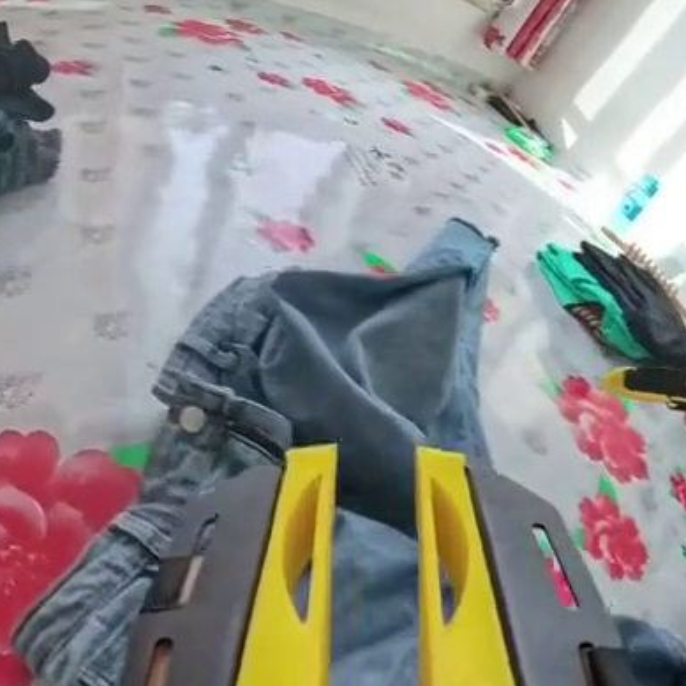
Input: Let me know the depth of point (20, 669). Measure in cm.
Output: The camera is 23.0 cm from point (20, 669).
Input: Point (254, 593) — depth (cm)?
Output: Point (254, 593) sits about 7.6 cm away.
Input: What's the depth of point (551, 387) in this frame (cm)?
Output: I'd say 69.4 cm.
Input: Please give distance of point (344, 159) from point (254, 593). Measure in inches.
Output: It's about 36.5 in.
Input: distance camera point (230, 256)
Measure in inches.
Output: Its depth is about 23.2 in.
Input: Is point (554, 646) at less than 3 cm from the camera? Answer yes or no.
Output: no
